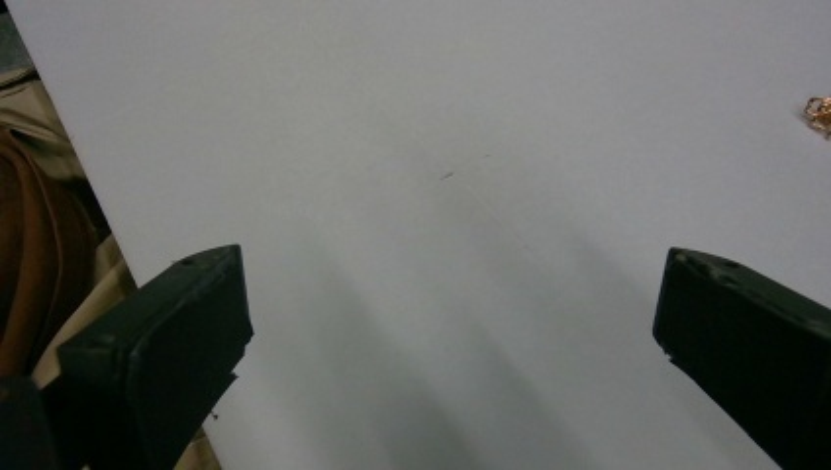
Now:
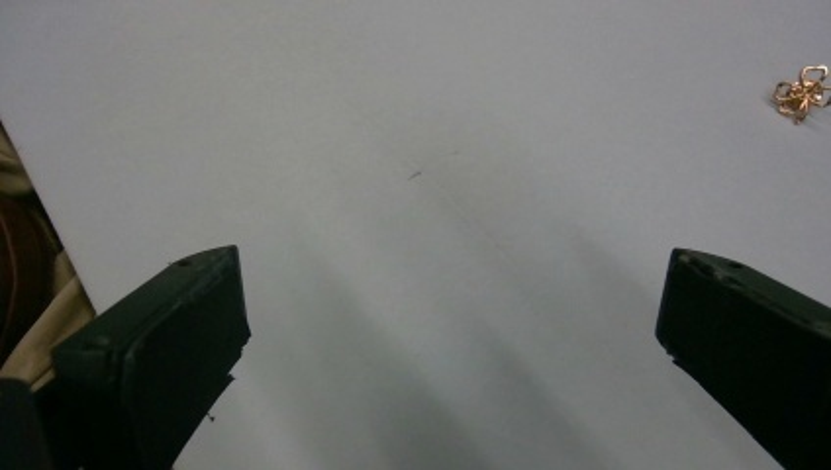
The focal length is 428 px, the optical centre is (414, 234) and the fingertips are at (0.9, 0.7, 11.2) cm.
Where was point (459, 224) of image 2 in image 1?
[488, 224]
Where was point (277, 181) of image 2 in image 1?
[313, 177]
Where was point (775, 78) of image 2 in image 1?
[807, 93]
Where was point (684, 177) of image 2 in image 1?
[712, 186]
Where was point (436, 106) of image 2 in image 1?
[468, 110]
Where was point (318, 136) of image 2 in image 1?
[354, 134]
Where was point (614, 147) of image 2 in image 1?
[642, 155]
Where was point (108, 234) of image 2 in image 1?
[153, 222]
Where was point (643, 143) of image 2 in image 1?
[671, 152]
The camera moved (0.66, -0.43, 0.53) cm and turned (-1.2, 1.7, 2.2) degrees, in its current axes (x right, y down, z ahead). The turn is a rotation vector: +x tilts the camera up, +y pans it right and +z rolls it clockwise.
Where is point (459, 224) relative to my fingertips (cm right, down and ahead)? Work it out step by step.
In image 1: (488, 224)
Lens distortion: small, but the parallax is too slight for a reliable depth
Depth by eye ≈ 15.4 cm
Right of the camera = (x - centre x) × depth / focal length = (459 - 414) × 15.4 / 428 = 1.6 cm
Down from the camera = (y - centre y) × depth / focal length = (224 - 234) × 15.4 / 428 = -0.4 cm
Offset = (right, down, depth) - fingertips = (1.6, -0.4, 15.4) - (0.9, 0.7, 11.2) = (0.7, -1.1, 4.2) cm
Between the fingers? no
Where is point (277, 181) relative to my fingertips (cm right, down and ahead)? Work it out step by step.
In image 1: (313, 177)
Lens distortion: small
With the camera's turn undone = (313, 177) rotated by (1.2, -1.7, -2.2) degrees = (297, 172)
Disparity in x = 297 - 277 = 20 px
Pixels from centre = 297 - 414 = -117 px
Depth = (focal length × move right - pixels from centre × move ahead) / disparity = (428 × 0.66 - (-117) × 0.53) / 20 = (282.48 - (-62.01)) / 20 = 344.49 / 20 = 17.2 cm
Right of the camera = (x - centre x) × depth / focal length = (277 - 414) × 17.2 / 428 = -5.5 cm
Down from the camera = (y - centre y) × depth / focal length = (181 - 234) × 17.2 / 428 = -2.1 cm
Offset = (right, down, depth) - fingertips = (-5.5, -2.1, 17.2) - (0.9, 0.7, 11.2) = (-6.4, -2.8, 6.0) cm
Between the fingers? no
